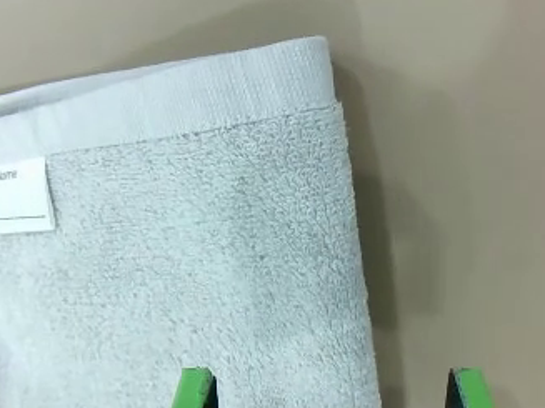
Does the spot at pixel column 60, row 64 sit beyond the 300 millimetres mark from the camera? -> no
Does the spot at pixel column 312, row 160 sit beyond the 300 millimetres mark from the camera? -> no
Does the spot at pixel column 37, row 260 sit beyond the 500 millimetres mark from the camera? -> no
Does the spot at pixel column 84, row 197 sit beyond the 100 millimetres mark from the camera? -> yes
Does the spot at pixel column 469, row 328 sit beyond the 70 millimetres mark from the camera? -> yes
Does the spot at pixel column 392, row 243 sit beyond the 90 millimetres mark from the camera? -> yes
